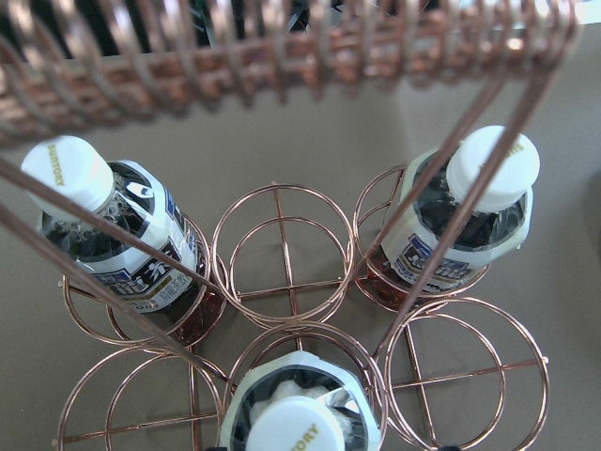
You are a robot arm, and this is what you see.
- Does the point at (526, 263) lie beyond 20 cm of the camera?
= Yes
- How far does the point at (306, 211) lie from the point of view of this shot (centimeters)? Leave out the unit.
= 39.4
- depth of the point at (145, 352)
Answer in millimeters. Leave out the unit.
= 353
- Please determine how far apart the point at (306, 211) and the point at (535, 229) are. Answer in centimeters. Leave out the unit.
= 20.2
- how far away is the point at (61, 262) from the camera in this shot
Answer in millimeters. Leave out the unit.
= 94
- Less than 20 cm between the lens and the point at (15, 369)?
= No
